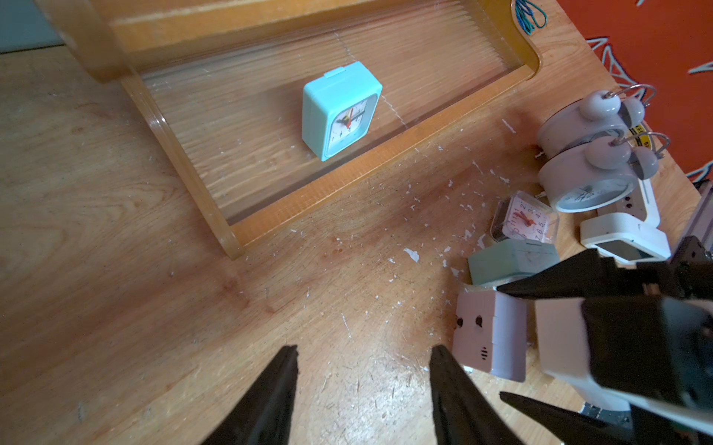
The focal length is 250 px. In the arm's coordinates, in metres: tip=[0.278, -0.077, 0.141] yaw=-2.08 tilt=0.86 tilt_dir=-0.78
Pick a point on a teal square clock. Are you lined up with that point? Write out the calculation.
Teal square clock: pixel (340, 98)
Going straight down, the gripper lands at: (314, 332)
Error right in the image ≈ -0.002 m
Error up in the image ≈ 0.157 m
Image right, in the arm's axes = (cos(yaw), sin(yaw)) = (cos(-2.08), sin(-2.08)) = (-0.487, -0.873)
Image up, in the arm's axes = (-sin(yaw), cos(yaw)) = (0.873, -0.487)
Move = error right × image right + error up × image up = -0.002 × (-0.487, -0.873) + 0.157 × (0.873, -0.487) = (0.138, -0.075) m
Target = tip + move = (0.278, -0.077) + (0.138, -0.075) = (0.416, -0.152) m
Length of the move = √(0.138² + (-0.075)²) = 0.157 m
Lined up (within 0.02 m)? 0.157 ≥ 0.02, so no
